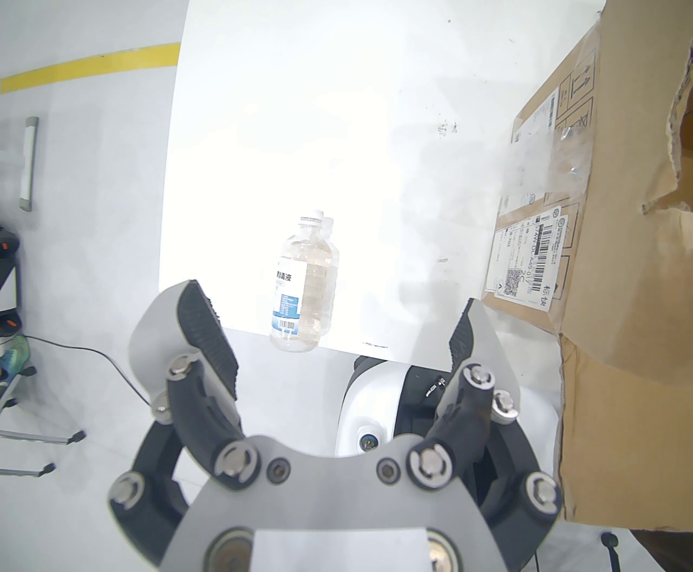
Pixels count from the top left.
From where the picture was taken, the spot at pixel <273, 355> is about 103 cm away.
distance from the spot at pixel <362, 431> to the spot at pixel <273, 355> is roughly 50 cm
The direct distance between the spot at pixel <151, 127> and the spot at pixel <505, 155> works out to 133 cm.
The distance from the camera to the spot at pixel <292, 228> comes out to 37 cm.
